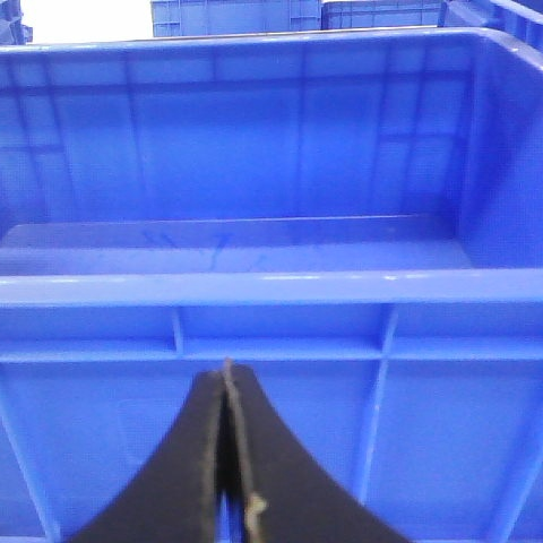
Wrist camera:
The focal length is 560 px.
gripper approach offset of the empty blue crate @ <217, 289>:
2.4 in
